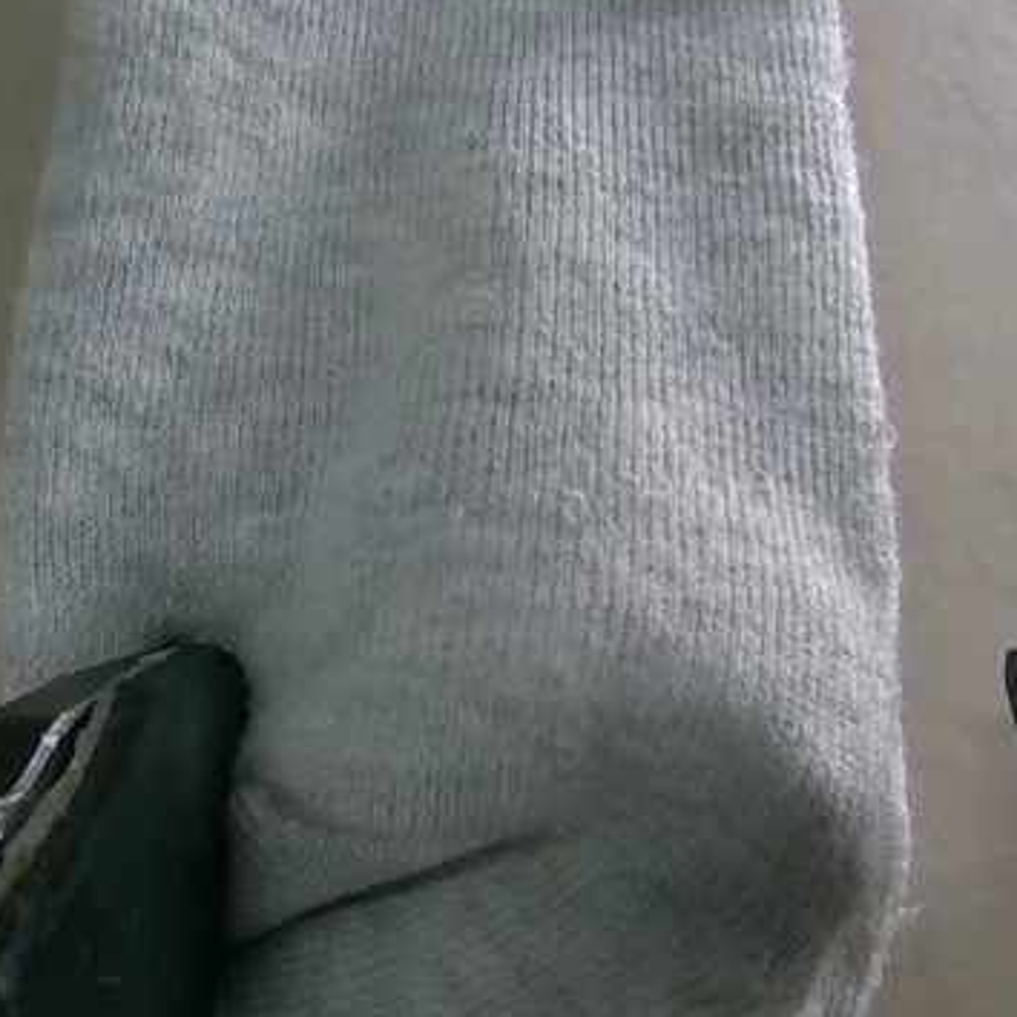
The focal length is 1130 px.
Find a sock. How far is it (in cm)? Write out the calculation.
Position in the image: (449, 363)
Endpoints: (1, 563), (894, 563)
Apparent size = 894 - 1 = 893 px
Physical size ≈ 7.3 cm
Depth = focal length × physical size / apparent size = 1130 × 7.3 / 893 = 9.2 cm
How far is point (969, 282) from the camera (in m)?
0.12
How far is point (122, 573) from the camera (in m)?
0.09
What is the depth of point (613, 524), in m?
0.08
